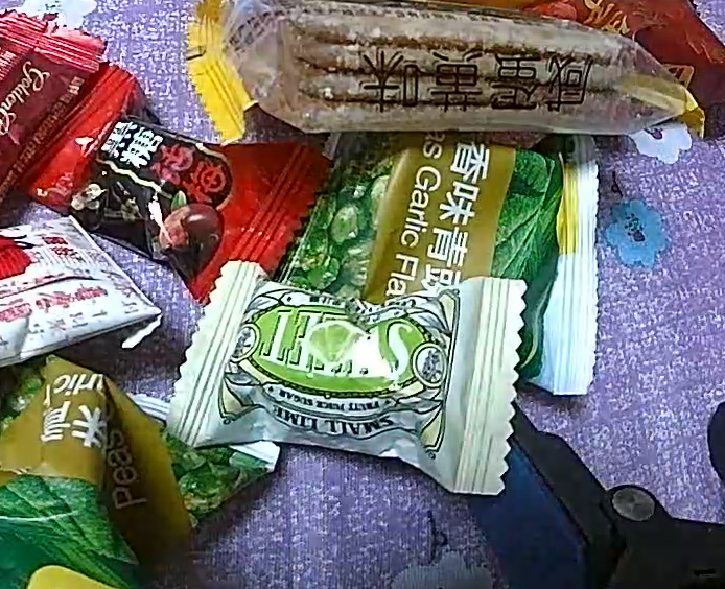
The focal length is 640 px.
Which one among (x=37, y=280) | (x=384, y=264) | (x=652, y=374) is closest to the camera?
(x=37, y=280)

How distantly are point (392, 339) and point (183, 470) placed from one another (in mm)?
37

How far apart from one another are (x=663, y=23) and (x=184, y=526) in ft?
0.550

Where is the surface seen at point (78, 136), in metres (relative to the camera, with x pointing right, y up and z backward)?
(-0.058, 0.033, -0.121)

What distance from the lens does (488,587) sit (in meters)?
0.113

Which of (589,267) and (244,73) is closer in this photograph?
(244,73)

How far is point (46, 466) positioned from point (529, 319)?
8.7cm

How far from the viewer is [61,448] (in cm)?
7.3

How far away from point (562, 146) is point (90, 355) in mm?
100

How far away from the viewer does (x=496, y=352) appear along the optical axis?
0.326 feet

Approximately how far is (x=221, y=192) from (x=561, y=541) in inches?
3.28

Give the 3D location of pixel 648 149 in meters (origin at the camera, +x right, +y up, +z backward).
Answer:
(0.088, 0.037, -0.176)

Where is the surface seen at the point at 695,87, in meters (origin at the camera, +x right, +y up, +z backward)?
(0.103, 0.053, -0.166)

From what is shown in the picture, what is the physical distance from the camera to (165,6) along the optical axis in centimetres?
15.5

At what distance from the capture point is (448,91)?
10.3cm

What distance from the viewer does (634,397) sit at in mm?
138

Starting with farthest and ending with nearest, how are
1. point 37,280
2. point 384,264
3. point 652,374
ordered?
1. point 652,374
2. point 384,264
3. point 37,280

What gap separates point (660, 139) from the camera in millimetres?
179

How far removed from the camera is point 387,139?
0.364ft

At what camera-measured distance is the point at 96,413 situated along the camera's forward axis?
7.9 centimetres

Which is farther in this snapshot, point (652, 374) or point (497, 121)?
point (652, 374)

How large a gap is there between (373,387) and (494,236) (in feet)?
0.129

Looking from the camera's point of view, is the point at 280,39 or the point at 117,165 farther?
the point at 117,165
